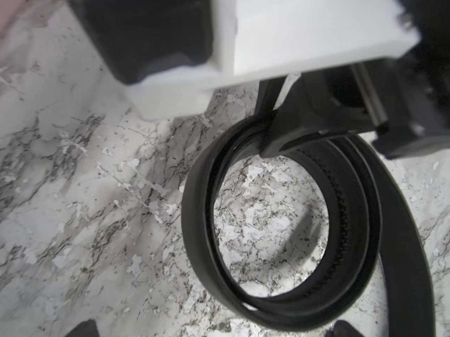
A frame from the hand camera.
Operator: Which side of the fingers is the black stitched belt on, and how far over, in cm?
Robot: Right by 11.0 centimeters
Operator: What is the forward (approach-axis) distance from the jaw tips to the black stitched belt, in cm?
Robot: 7.1 centimeters
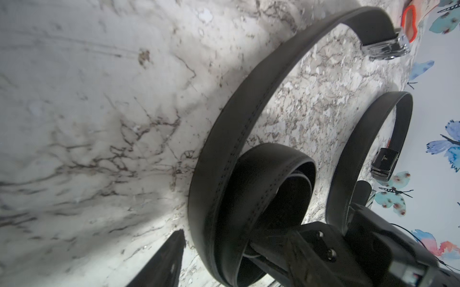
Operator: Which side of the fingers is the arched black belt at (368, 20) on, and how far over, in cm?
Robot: Right by 15.0 centimeters
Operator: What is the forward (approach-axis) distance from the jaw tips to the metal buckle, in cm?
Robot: 19.1 centimeters
